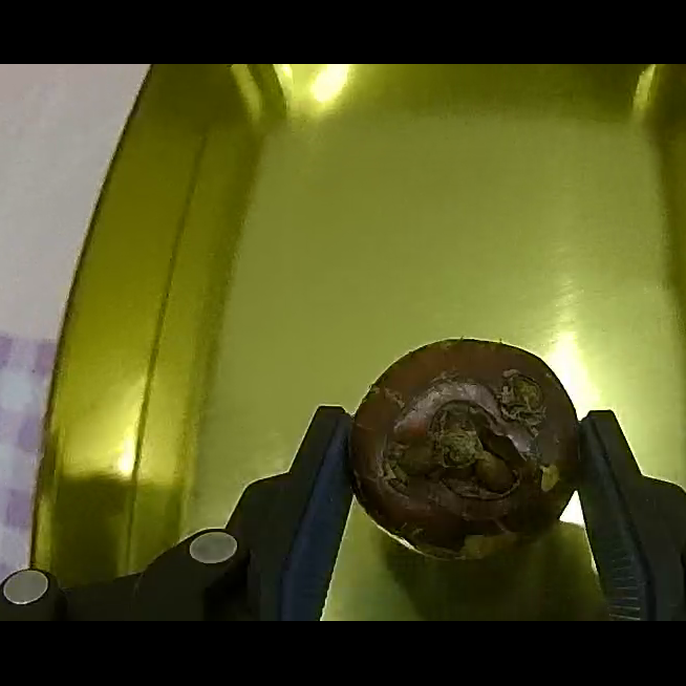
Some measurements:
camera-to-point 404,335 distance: 0.187 meters
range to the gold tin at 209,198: 0.215 meters
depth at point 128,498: 0.179 meters
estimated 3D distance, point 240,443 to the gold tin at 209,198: 0.084 meters
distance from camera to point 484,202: 0.195 meters
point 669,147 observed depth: 0.188 meters
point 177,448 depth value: 0.190 meters
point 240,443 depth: 0.187 meters
